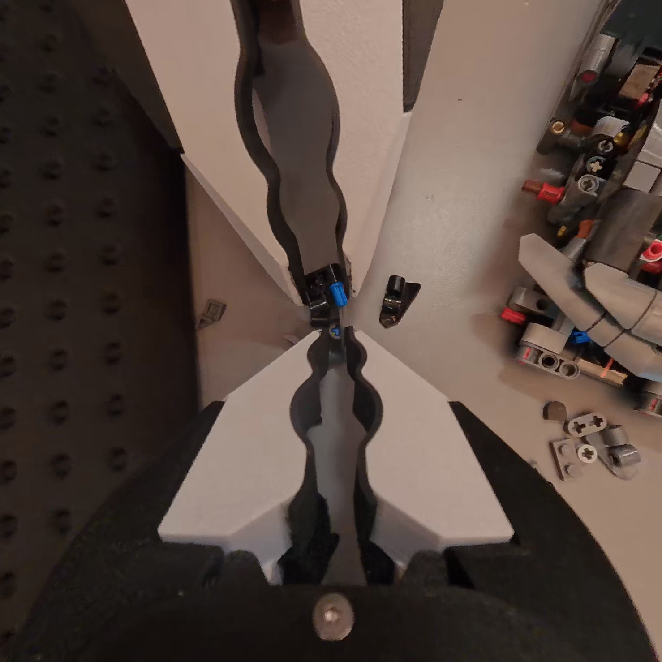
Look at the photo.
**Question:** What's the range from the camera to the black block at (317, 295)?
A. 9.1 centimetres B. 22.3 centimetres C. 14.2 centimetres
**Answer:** C.

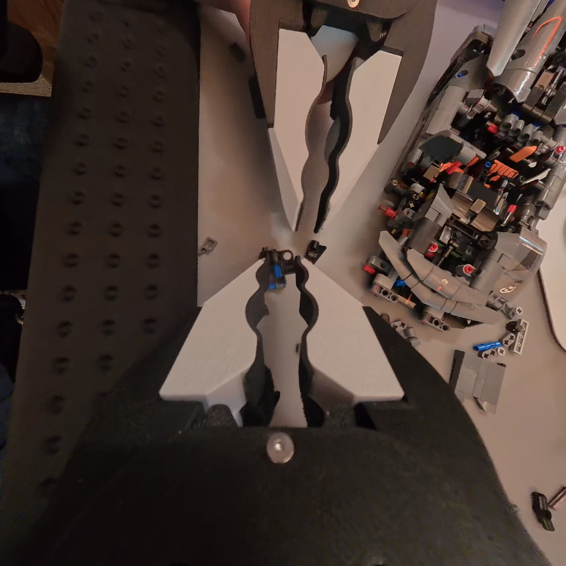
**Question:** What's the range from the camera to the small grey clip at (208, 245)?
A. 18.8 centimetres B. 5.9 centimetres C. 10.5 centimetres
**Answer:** A.

